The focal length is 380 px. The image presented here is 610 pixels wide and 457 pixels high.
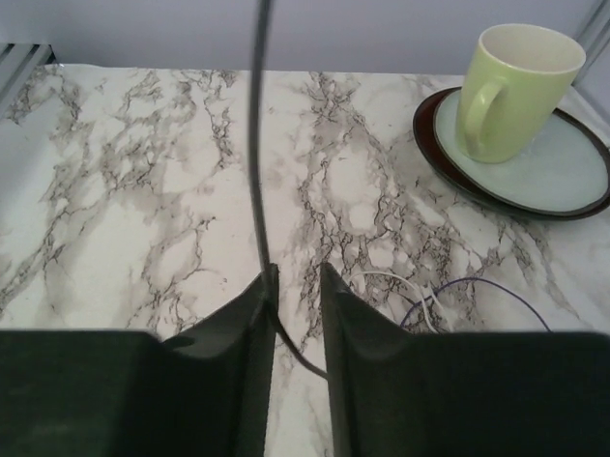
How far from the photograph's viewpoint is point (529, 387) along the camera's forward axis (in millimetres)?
30

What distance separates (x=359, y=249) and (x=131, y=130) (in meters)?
0.26

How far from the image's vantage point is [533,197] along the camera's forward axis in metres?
0.34

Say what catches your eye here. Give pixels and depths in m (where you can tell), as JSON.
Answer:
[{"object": "zip tie", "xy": [256, 140]}, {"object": "pale green mug", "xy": [508, 87], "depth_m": 0.296}, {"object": "dark-rimmed plate", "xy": [566, 179], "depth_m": 0.361}]

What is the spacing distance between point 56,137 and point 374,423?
424mm

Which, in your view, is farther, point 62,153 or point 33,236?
point 62,153

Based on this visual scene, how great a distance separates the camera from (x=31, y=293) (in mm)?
270

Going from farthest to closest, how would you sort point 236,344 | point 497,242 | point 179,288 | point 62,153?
point 62,153, point 497,242, point 179,288, point 236,344

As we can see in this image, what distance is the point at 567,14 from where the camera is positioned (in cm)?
51.0

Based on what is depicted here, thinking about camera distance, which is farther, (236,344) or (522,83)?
(522,83)

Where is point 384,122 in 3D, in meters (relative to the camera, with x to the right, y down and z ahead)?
(0.091, -0.122, 0.433)

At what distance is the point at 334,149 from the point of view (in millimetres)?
397

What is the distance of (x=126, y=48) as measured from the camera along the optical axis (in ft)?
1.60

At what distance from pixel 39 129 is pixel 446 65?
0.52 m

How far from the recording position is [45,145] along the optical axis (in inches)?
14.45

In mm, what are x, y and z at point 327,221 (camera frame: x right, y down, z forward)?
(20, -6, 335)

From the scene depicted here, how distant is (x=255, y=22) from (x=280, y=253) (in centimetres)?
32.7

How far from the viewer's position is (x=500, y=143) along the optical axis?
1.126 ft
